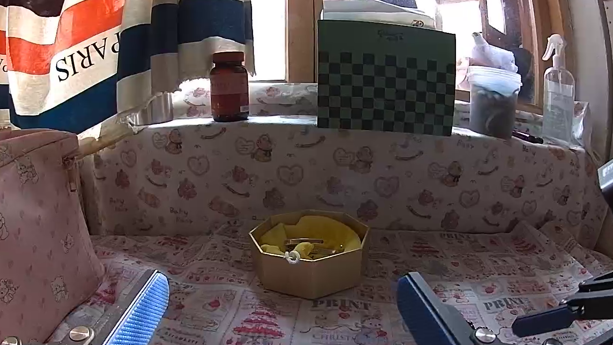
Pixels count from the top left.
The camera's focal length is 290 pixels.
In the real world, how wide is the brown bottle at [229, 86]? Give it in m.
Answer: Best guess: 0.054 m.
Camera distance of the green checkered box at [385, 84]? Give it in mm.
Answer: 307 mm, roughly.
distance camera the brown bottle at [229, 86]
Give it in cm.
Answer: 38.3 cm, roughly.
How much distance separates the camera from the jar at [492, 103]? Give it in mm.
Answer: About 331 mm from the camera.
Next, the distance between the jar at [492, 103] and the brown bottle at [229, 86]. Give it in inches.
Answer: Somewhere around 15.5 in.
